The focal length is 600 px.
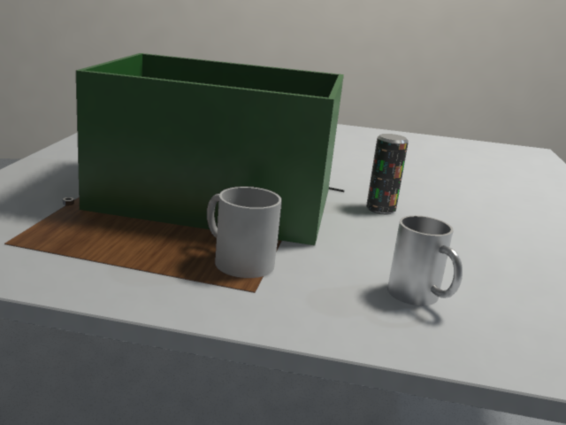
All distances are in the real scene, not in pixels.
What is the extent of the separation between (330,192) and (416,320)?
453mm

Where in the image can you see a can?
[386,173]

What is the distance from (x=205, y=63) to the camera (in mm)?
1084

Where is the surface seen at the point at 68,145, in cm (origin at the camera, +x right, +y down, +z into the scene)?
(-46.5, -14.5, 127.2)

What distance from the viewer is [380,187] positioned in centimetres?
104.3

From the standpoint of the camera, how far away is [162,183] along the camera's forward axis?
90.4cm

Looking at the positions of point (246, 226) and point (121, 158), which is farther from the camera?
point (121, 158)

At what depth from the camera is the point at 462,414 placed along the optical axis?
1.567m

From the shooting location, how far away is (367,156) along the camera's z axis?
1.420m

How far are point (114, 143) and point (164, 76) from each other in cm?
26.1

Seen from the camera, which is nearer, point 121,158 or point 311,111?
point 311,111

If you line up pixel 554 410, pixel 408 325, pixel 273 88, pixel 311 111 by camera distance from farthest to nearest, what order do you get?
pixel 273 88
pixel 311 111
pixel 408 325
pixel 554 410

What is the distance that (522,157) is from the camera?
1551 millimetres

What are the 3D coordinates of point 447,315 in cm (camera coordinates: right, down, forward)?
(20.1, 12.7, 75.0)

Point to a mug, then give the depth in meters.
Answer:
[423,261], 0.744 meters

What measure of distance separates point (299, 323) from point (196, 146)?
12.73 inches

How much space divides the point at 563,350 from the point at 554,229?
420mm

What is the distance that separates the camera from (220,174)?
2.904 feet

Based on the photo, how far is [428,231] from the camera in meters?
0.795
